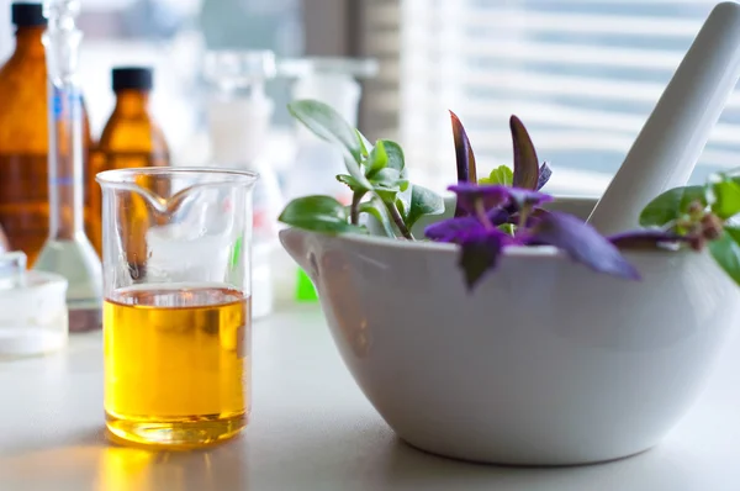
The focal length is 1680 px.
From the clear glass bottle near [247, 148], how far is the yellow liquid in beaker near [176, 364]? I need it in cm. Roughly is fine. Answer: Approx. 35 cm
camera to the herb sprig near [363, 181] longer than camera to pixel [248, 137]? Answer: No
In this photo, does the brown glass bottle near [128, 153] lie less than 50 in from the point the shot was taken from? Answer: Yes
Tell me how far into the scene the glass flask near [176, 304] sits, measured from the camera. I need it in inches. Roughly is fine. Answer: Approx. 23 in
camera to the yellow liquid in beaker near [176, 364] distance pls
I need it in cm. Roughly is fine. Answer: Approx. 57 cm
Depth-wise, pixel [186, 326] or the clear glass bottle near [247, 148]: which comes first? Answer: Pixel [186, 326]
